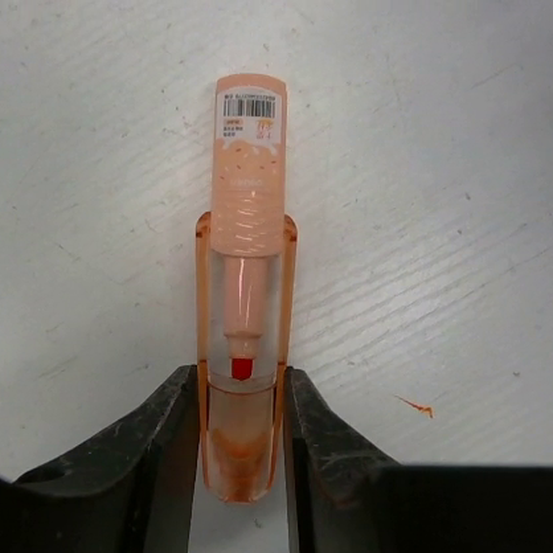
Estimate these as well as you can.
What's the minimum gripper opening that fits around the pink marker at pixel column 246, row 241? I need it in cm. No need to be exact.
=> About 3 centimetres
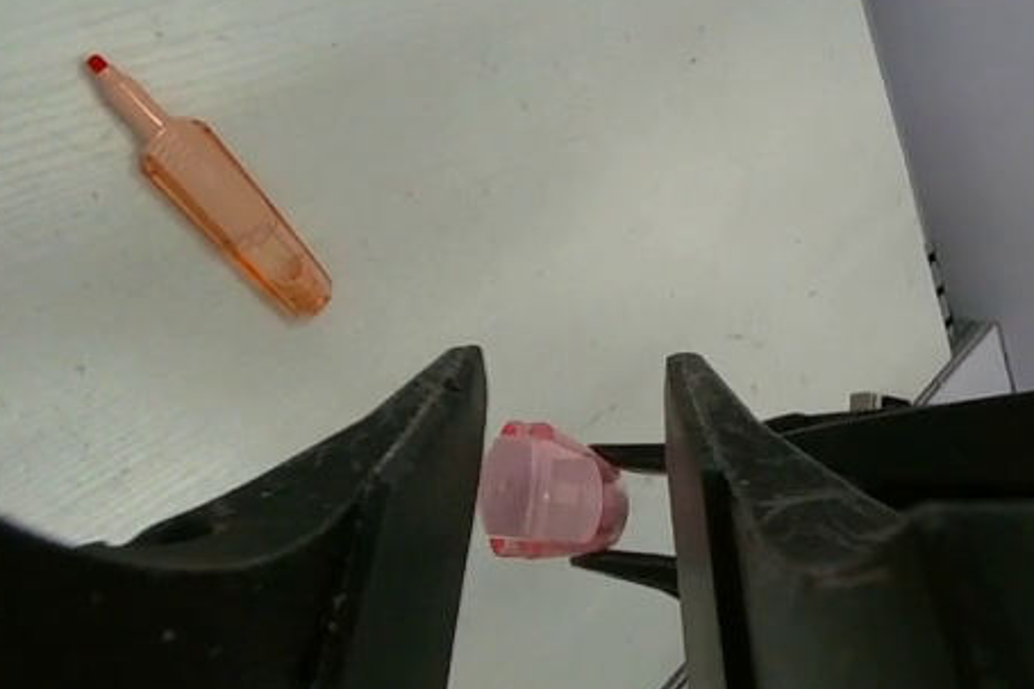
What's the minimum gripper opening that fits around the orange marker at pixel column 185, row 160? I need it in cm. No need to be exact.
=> About 3 centimetres
